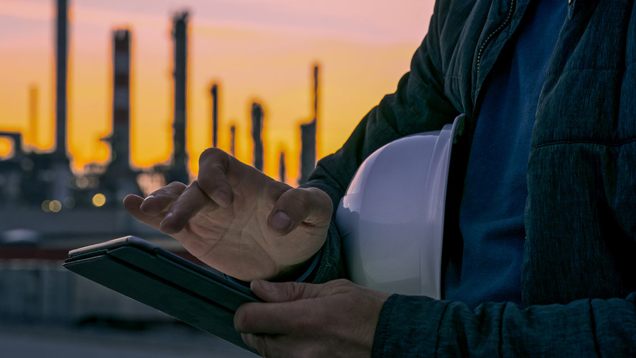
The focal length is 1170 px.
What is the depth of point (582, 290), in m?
1.14
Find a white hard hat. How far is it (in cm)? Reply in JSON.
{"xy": [399, 213], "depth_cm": 138.3}
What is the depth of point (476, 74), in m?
1.39
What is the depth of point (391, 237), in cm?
138.4
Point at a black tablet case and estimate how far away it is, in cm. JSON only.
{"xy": [164, 284], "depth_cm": 110.3}
